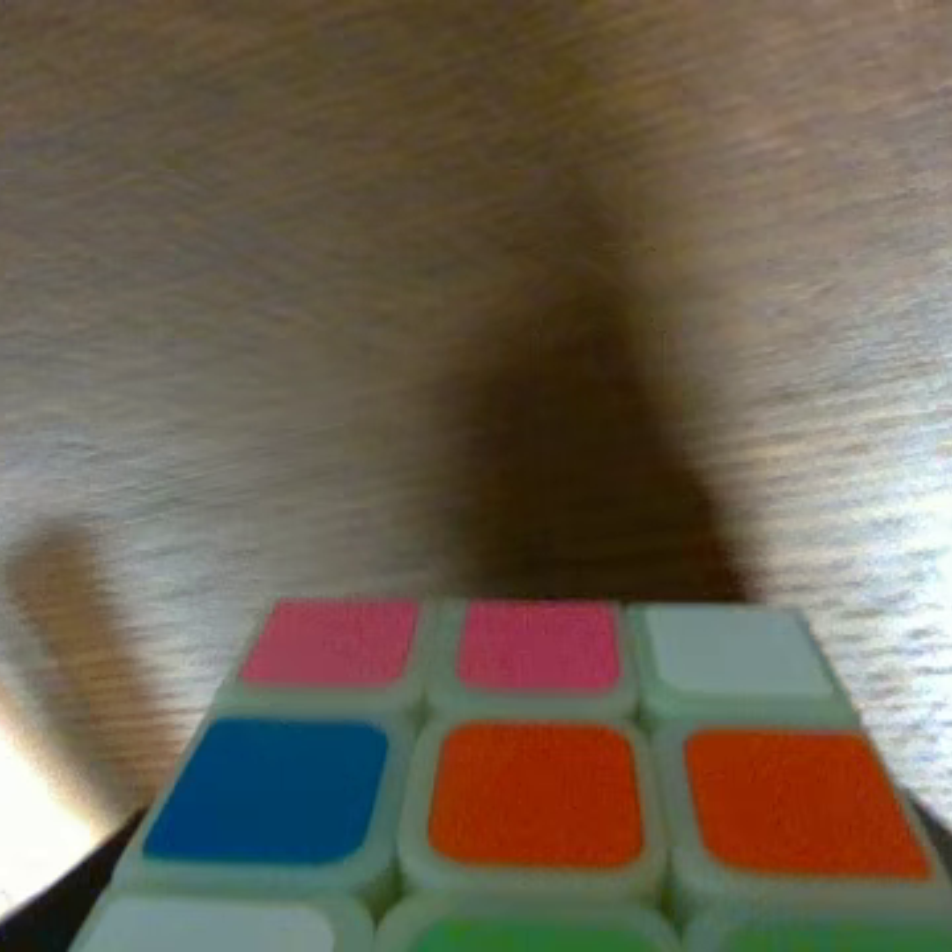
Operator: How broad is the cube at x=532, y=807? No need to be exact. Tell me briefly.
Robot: Edge to edge, the cube at x=532, y=807 spans 2 centimetres.
